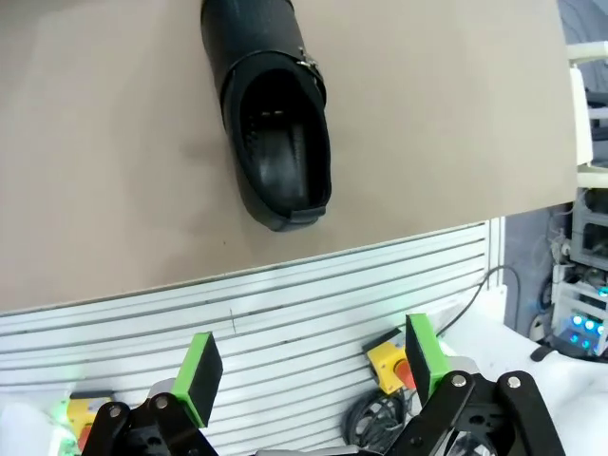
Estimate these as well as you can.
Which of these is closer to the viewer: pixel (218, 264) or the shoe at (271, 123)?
shoe at (271, 123)

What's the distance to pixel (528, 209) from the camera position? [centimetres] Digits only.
44.3

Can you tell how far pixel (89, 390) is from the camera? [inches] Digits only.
16.7

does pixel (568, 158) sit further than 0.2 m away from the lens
Yes.

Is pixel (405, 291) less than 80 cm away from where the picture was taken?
Yes.

